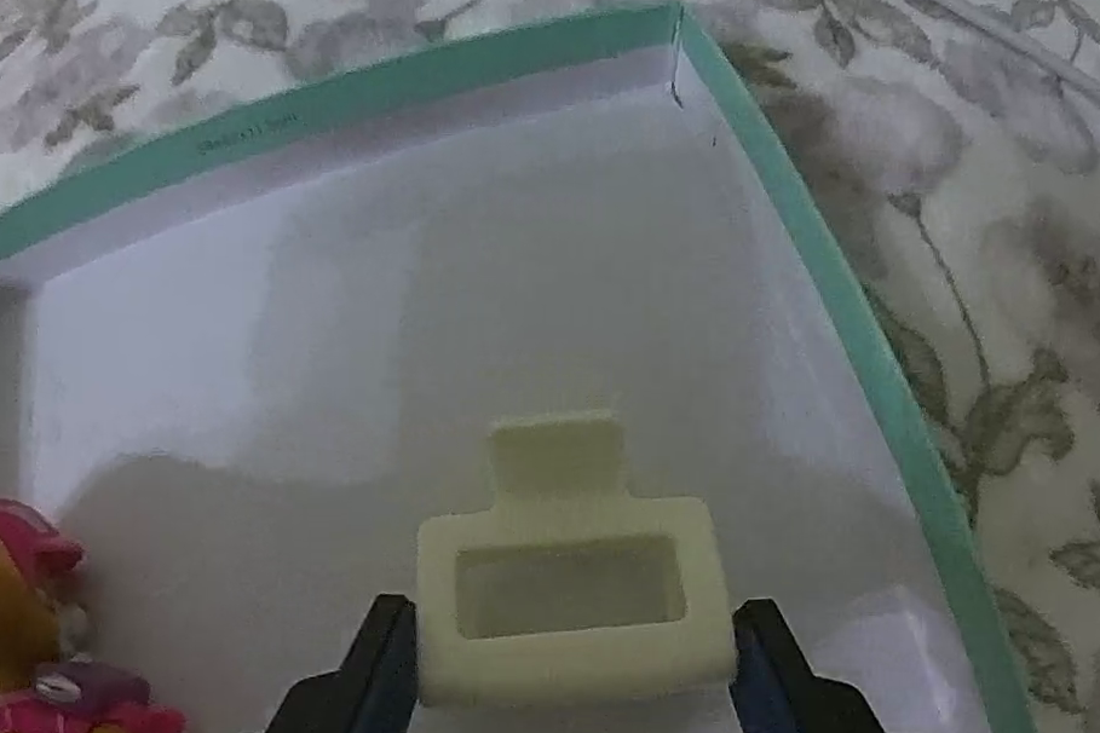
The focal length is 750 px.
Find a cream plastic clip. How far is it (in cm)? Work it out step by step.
Pixel: (574, 605)
Opposite edges: (417, 568), (716, 548)
Size in the image = √((716 - 417)² + (568 - 548)²) = 300 px
Actual size ≈ 4.8 cm
Distance = focal length · actual size / size in the image = 750 · 4.8 / 300 = 12.0 cm
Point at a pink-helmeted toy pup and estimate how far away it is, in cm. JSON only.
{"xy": [29, 654], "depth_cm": 11.4}
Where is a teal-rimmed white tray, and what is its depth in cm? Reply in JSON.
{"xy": [845, 290], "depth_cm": 14.0}
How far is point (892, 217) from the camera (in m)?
0.179
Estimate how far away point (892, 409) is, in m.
0.134
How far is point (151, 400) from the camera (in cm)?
15.9
